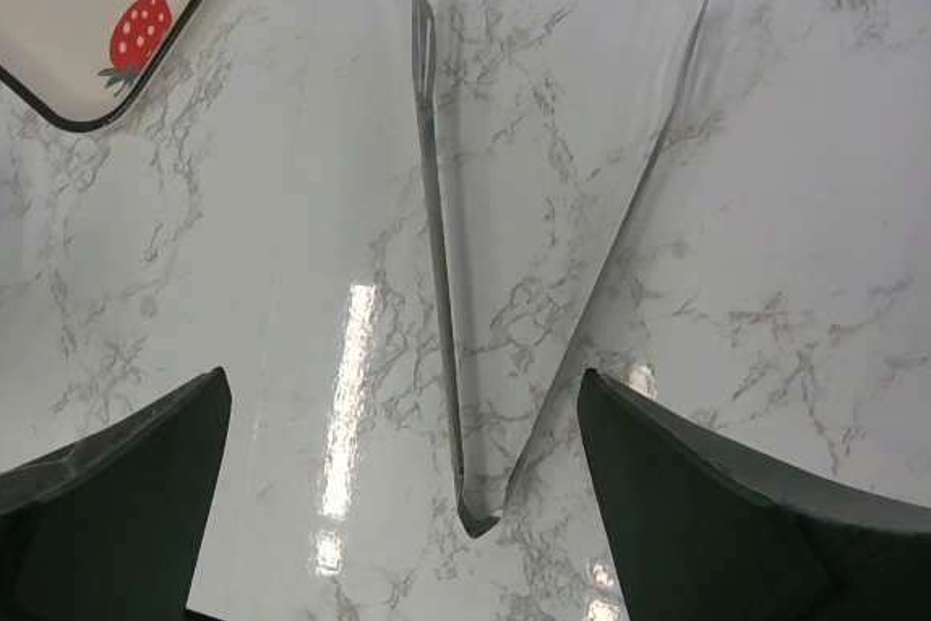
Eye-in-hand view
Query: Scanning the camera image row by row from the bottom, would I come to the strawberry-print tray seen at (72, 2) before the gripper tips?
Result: No.
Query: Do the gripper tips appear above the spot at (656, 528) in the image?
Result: Yes.
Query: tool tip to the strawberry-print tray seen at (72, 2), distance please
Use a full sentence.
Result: The strawberry-print tray seen at (72, 2) sits 0.384 metres from the gripper's fingertips.
